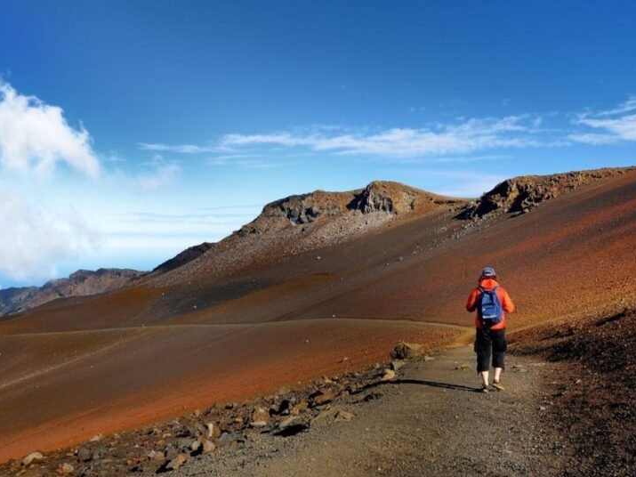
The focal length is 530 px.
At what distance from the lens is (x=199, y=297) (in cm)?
4930

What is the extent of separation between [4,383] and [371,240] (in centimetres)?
3259

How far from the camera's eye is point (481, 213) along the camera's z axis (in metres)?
45.7

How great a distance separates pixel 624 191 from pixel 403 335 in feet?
72.8

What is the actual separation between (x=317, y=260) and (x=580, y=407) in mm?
43630

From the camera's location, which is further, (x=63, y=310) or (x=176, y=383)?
(x=63, y=310)

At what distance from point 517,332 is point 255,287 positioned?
33.1 meters

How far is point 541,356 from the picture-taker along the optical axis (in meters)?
10.5

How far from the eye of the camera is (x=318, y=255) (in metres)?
51.7

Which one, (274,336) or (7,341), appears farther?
(7,341)

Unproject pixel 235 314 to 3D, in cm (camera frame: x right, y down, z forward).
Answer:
(-551, 506, 3546)

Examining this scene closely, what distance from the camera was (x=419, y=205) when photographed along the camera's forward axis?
6122 cm

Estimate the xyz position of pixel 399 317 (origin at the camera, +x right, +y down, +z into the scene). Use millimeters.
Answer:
(3457, 3339, 22686)

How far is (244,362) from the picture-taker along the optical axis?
1962cm

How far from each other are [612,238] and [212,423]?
20007 mm

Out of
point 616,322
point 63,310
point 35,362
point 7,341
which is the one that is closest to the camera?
point 616,322

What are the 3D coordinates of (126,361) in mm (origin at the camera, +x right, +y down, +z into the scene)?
(-9390, 6048, 26099)

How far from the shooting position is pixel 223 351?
23120mm

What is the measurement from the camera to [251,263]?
57.0 metres

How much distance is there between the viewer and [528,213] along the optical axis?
38.5m

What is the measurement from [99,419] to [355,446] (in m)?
12.4

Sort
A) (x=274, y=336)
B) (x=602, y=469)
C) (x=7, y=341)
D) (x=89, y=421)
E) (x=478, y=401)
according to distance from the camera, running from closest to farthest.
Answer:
(x=602, y=469), (x=478, y=401), (x=89, y=421), (x=274, y=336), (x=7, y=341)
